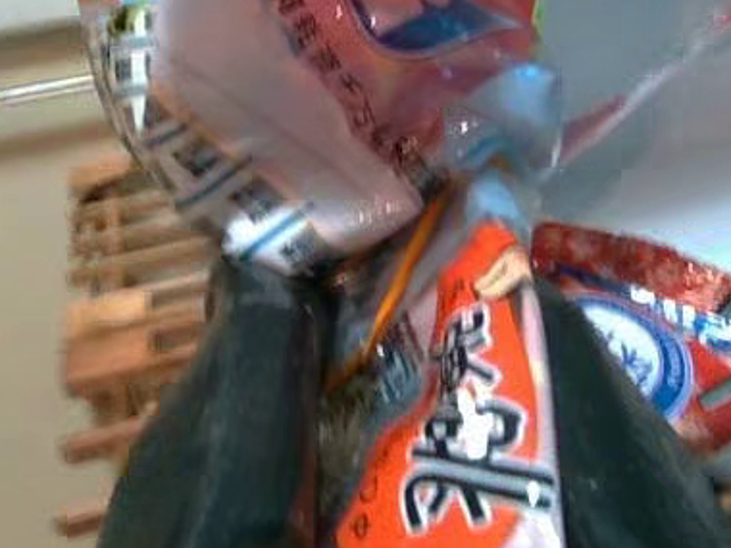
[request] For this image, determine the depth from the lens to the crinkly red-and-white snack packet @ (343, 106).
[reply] I'd say 3.1 inches.
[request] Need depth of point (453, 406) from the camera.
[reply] Looks like 2.6 inches.
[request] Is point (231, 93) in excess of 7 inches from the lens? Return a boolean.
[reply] false
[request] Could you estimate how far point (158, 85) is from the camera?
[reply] 3.0 inches from the camera.
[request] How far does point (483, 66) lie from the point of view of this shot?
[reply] Estimated at 3.3 inches.
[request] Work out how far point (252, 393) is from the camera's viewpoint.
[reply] Maybe 2.7 inches.
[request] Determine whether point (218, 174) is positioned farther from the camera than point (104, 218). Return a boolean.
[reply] false
